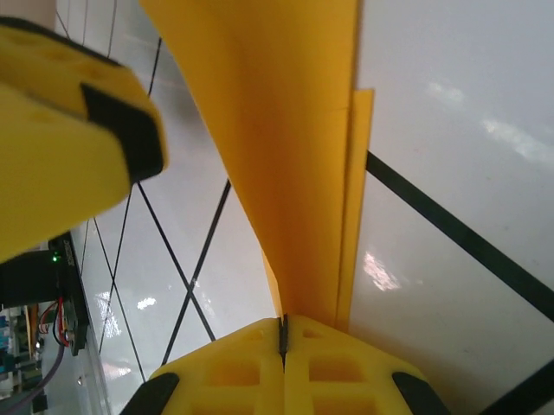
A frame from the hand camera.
<question>depth from camera for the surface at <226, 331>
Reply in plain English.</question>
<answer>Around 0.136 metres.</answer>
<question>For this image, determine the depth of the surface at <445, 355>. Reply in plain English.</question>
<answer>Estimated at 0.068 metres.</answer>
<question>The surface at <454, 262> — depth? Reply in plain English.</question>
<answer>About 0.066 metres from the camera.</answer>
<question>If I'm looking through this camera, how far away is the surface at <138, 54>? Reply in plain English.</question>
<answer>Somewhere near 0.205 metres.</answer>
<question>Looking at this photo, is the surface at <433, 99> or the surface at <122, 220> farther from where the picture was taken? Reply in plain English.</question>
<answer>Probably the surface at <122, 220>.</answer>
